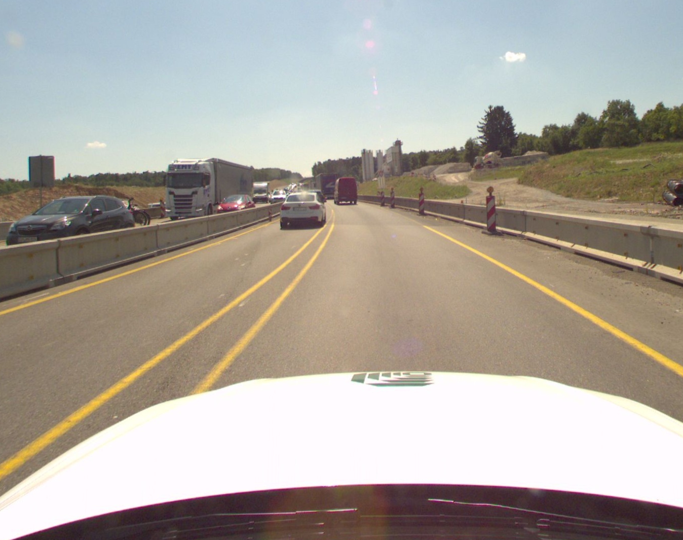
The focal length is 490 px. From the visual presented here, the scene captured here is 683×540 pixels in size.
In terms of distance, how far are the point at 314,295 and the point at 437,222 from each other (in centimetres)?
1460

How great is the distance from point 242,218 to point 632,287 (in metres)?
17.9

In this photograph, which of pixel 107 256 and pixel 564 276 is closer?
pixel 564 276

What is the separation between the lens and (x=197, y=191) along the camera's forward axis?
105 feet

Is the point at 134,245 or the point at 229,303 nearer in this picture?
the point at 229,303

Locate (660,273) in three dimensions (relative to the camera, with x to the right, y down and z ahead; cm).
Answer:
(488, 6, 720)

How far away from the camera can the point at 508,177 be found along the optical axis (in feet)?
227

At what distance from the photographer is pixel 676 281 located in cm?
697

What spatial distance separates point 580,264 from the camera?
348 inches

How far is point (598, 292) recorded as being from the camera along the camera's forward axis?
6.61 metres

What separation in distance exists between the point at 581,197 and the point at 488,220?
98.3ft

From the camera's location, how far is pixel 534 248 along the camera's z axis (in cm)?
1142

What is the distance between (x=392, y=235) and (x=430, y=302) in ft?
31.8

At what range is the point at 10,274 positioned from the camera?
823 cm

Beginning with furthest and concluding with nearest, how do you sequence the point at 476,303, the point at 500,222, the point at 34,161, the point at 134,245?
the point at 34,161 → the point at 500,222 → the point at 134,245 → the point at 476,303

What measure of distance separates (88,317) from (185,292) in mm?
1638

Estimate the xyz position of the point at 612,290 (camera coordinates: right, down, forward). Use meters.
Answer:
(3.82, 0.30, 6.72)

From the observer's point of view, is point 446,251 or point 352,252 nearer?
point 446,251

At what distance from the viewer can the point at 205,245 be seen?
51.3 feet

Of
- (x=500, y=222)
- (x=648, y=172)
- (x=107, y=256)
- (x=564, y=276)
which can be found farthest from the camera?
(x=648, y=172)

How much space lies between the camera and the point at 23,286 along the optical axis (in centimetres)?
849

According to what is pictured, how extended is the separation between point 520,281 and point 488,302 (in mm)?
1600

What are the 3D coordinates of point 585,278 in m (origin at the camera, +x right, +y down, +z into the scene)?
(3.89, 0.14, 7.61)
